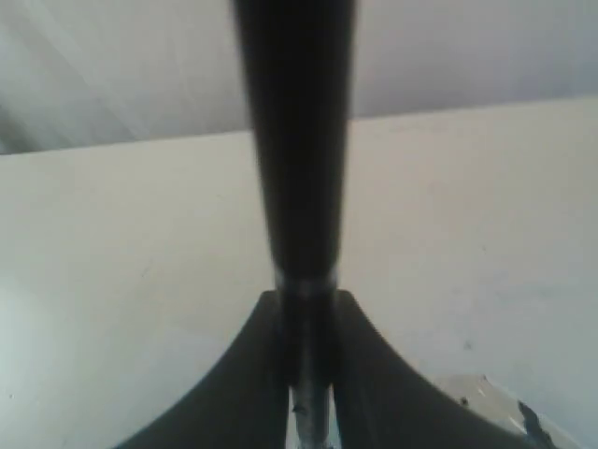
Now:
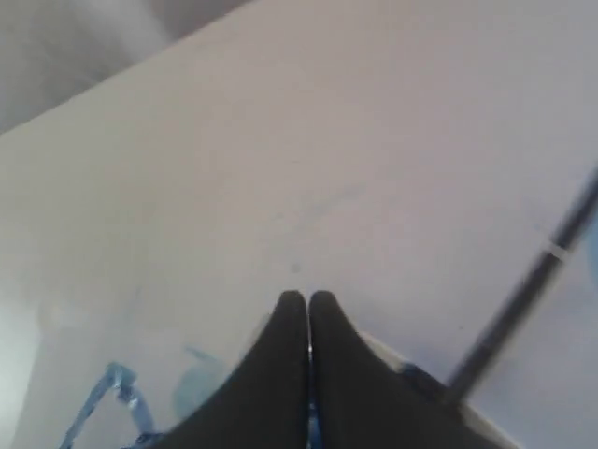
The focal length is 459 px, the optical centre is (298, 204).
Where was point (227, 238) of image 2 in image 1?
[400, 306]
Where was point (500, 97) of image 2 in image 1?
out of view
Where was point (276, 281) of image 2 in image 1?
[454, 363]
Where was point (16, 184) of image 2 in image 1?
[170, 192]
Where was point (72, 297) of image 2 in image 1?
[210, 310]
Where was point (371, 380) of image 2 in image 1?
on the gripper
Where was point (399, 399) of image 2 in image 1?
on the gripper
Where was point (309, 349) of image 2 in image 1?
on the gripper
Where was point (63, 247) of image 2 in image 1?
[210, 261]
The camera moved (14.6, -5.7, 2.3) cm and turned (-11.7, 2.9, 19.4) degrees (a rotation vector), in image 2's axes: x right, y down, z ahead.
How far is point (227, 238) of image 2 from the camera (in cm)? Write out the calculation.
Same point in image 1: (400, 306)
Lens distortion: small
Without the rotation = (400, 306) rotated by (11.7, -2.9, -19.4) degrees = (386, 177)
Parallax in x = 386 − 227 = 159 px
Pixels from centre = 386 − 298 = 88 px
Depth = (focal length × move right − pixels from centre × move ahead) / parallax = (459 × 14.6 − 88 × 2.3) / 159 = (6701.4 − 202.4) / 159 = 6499 / 159 = 40.9 cm
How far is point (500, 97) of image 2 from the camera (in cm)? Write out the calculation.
Same point in image 1: out of view, so can't triangulate
Depth by eye ≈ 32.0 cm
